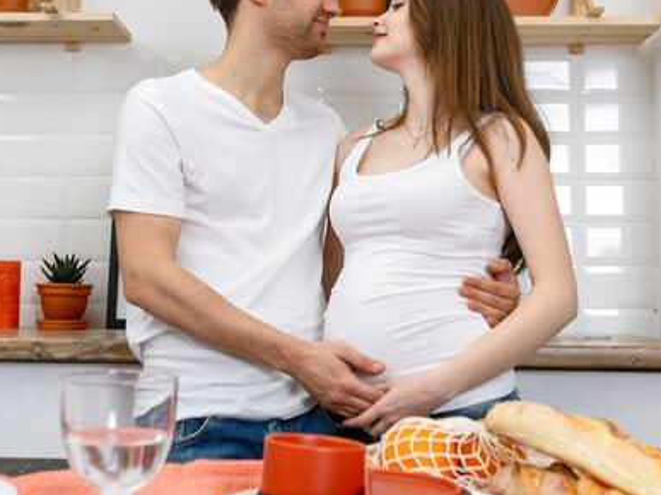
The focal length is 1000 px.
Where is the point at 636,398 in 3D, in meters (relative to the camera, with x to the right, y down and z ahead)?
(0.65, 0.32, 2.18)

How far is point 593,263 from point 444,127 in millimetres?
1233

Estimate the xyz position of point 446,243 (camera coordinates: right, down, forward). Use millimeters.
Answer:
(181, -7, 1578)

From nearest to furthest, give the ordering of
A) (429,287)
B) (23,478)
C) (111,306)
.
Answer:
(23,478) → (429,287) → (111,306)

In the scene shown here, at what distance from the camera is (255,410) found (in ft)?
5.55

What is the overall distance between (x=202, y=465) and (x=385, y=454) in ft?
0.61

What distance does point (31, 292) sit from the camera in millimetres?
2715

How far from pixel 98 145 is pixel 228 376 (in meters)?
1.25

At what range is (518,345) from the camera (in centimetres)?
145

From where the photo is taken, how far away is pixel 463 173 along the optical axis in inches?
61.9

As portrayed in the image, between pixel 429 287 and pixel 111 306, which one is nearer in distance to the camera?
pixel 429 287

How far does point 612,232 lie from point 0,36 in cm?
174

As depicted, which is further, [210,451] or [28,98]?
[28,98]

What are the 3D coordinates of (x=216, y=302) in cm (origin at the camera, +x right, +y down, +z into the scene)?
(-19, 9, 164)

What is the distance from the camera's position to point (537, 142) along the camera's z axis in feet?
5.25

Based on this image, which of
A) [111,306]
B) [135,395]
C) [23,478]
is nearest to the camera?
[135,395]

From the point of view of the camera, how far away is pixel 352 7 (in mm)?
2529

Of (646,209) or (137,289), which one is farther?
(646,209)

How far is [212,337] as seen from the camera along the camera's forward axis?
5.40 feet

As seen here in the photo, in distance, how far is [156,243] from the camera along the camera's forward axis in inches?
66.4

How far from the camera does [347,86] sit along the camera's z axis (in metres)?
2.73

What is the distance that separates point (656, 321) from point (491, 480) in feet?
6.23

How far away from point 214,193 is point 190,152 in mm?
84
